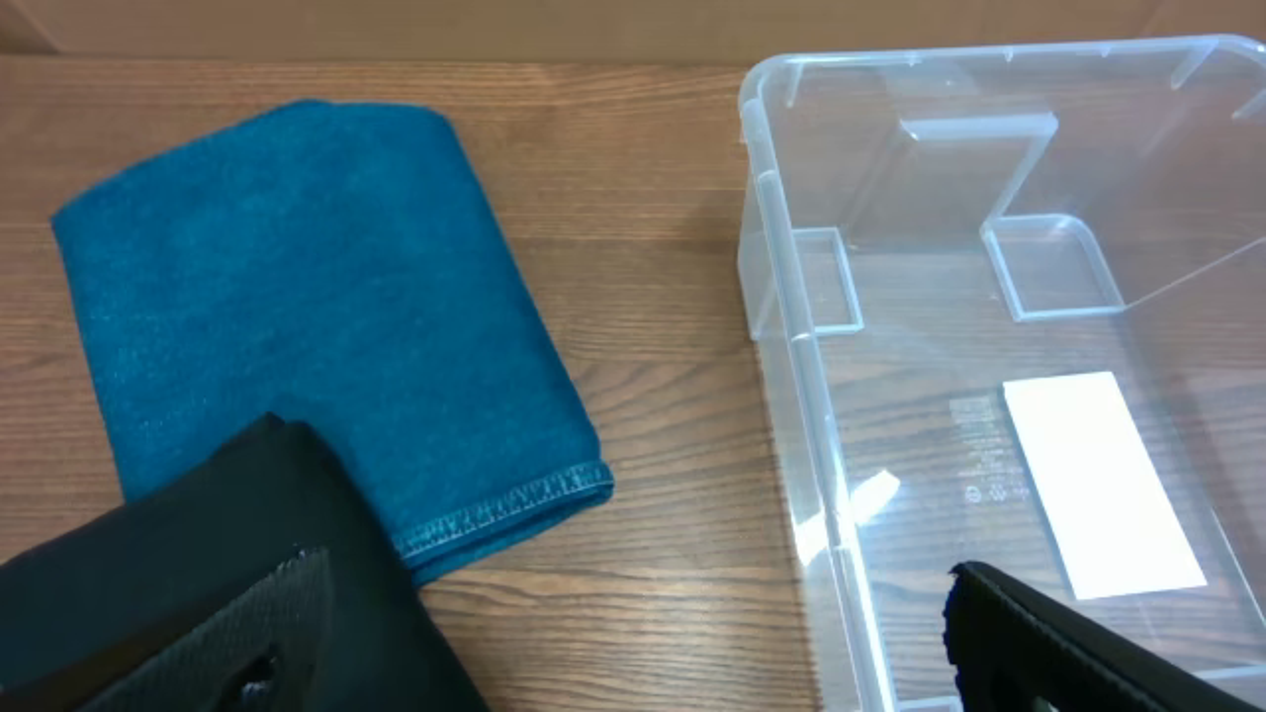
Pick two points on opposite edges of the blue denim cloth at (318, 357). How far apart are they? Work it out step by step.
True size ≈ 22.5 cm
Endpoints: (113, 446), (517, 271)
Size in pixels = sqrt((517 - 113)^2 + (446 - 271)^2) = 440 px
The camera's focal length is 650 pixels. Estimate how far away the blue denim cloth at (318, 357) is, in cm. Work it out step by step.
Distance from the camera = focal length * true size / size in pixels = 650 * 22.5 / 440 = 33.2 cm
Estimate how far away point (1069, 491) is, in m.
0.360
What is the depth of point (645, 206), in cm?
44.3
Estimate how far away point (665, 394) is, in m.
0.385
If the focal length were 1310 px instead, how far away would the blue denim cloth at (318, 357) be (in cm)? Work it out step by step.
Distance from the camera = focal length * true size / size in pixels = 1310 * 22.5 / 440 = 67.0 cm
